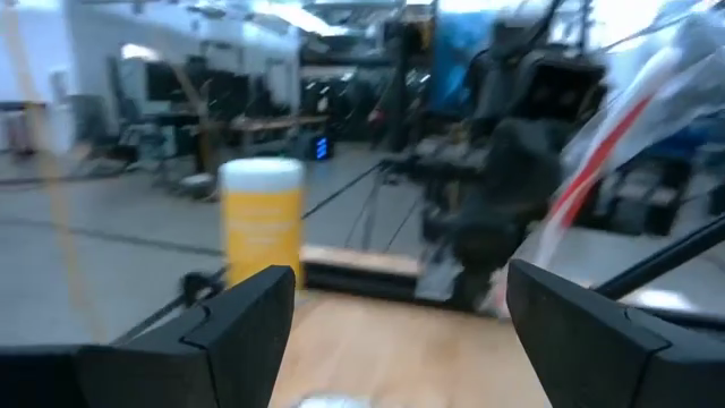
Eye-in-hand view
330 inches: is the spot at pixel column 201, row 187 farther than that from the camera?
Nope
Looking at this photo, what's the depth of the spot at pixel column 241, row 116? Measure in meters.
4.772
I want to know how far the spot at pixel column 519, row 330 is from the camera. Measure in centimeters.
9.8
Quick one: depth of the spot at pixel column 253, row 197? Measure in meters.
0.464
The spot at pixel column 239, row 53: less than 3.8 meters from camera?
Nope
